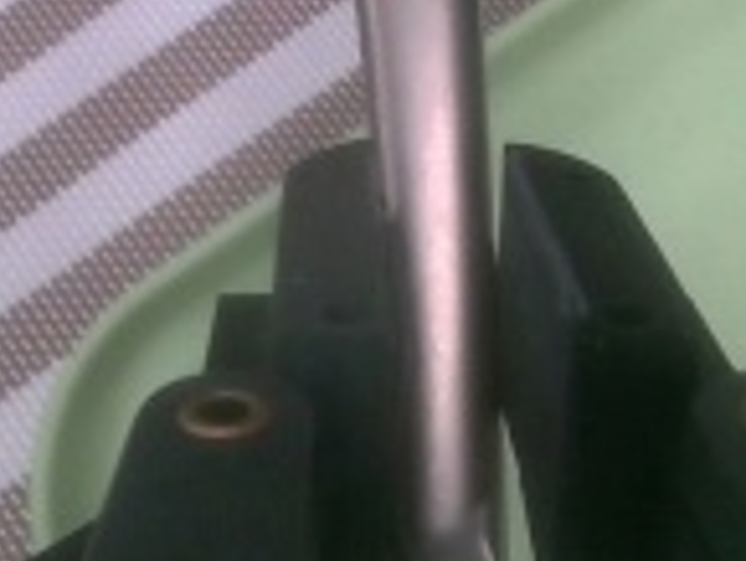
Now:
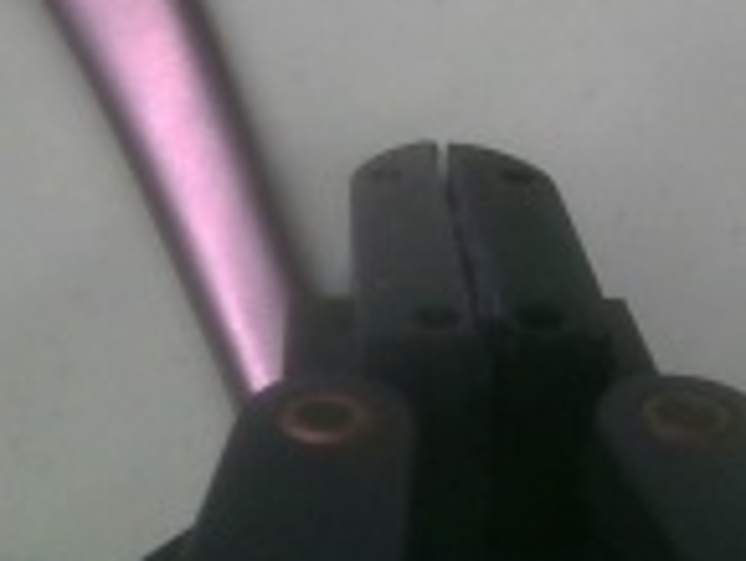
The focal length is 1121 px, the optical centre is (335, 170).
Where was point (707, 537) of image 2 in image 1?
on the gripper
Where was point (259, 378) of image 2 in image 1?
out of view
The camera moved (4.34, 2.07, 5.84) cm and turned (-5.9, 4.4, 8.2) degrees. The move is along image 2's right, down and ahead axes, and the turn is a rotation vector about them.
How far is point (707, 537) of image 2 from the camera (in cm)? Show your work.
In image 1: it moves with the camera, so can't triangulate
Estimated depth ~ 6.1 cm
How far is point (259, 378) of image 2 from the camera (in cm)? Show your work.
In image 1: out of view, so can't triangulate
Estimated depth ~ 10.7 cm
